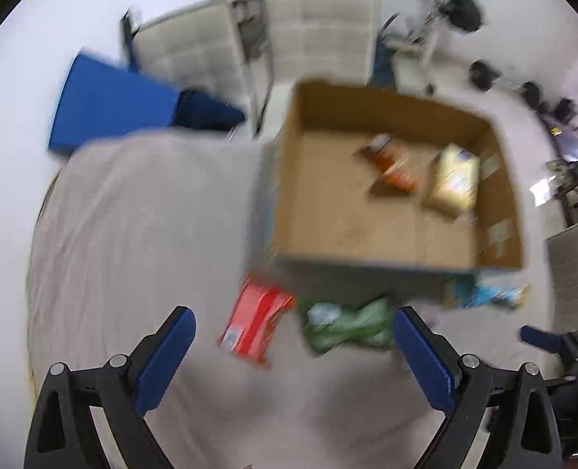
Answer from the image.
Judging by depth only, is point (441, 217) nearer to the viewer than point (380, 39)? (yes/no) Yes.
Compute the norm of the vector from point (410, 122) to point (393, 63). 141.3 cm.
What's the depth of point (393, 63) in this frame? 125.9 cm.
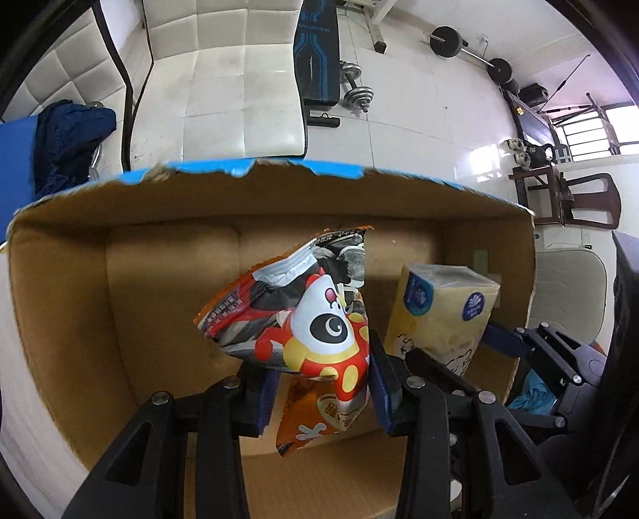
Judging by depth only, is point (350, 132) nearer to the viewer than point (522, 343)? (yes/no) No.
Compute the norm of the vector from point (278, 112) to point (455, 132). 127.9 cm.
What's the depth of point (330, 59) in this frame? 78.8 cm.
